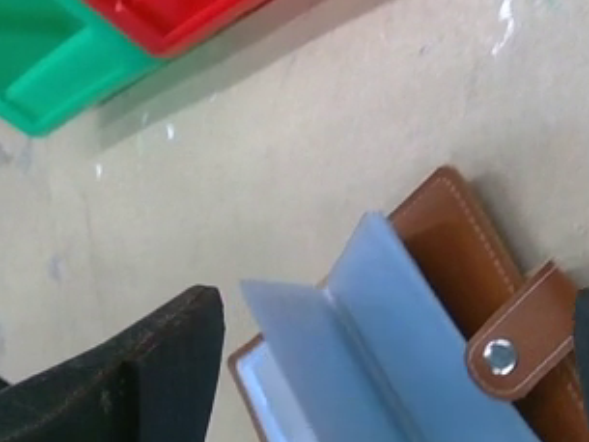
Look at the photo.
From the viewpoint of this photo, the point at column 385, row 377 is 0.254 metres away.
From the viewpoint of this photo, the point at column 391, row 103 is 0.261 metres away.
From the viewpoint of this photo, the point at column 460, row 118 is 0.240 metres away.
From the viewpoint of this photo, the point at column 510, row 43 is 0.223 metres away.
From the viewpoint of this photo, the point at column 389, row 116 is 0.263 metres away.
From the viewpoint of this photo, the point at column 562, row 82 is 0.211 metres away.
